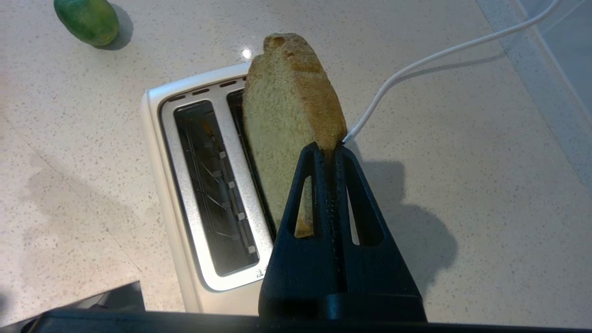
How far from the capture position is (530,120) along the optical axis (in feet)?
1.435

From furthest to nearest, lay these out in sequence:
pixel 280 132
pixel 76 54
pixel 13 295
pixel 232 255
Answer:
pixel 76 54, pixel 13 295, pixel 232 255, pixel 280 132

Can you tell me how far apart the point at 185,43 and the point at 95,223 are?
268mm

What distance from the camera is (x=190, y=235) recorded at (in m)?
0.205

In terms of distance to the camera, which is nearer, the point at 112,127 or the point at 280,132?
the point at 280,132

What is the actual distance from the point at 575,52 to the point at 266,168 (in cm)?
46.5

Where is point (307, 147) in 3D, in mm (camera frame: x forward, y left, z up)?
(105, -3, 7)

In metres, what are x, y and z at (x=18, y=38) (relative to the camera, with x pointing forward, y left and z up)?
(0.407, 0.387, 0.178)

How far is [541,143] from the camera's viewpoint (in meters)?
0.430

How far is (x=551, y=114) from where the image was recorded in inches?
16.89

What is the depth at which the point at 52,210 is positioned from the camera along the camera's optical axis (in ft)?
1.159

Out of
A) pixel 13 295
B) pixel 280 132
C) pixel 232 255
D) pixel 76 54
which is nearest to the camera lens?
pixel 280 132

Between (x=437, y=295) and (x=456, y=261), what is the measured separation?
0.165 feet

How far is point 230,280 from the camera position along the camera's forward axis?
0.647ft

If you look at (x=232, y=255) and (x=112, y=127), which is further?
(x=112, y=127)

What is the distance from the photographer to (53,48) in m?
0.407

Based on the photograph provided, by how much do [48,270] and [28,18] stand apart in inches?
13.83

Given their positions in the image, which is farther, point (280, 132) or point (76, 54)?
point (76, 54)

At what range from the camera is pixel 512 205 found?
15.85 inches

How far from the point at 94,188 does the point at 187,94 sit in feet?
0.748

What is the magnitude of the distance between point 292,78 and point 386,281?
7.5 cm

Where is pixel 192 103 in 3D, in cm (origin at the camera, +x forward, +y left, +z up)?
(23.1, 8.3, 5.0)

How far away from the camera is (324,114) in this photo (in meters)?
0.105
